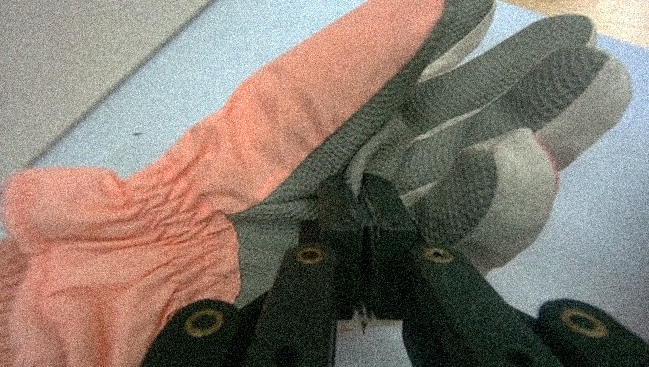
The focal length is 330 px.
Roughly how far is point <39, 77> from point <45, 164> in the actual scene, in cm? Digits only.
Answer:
5.1
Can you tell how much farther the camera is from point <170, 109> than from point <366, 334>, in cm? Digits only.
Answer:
5.8
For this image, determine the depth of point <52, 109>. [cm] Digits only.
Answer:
16.9
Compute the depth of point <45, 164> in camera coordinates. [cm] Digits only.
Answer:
16.5
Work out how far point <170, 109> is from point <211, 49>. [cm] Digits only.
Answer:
4.3
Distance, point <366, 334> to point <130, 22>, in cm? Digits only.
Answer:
21.7
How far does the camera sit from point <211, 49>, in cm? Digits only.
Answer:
18.8
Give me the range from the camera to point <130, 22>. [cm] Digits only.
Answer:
20.0
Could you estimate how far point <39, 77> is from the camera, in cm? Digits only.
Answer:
17.7
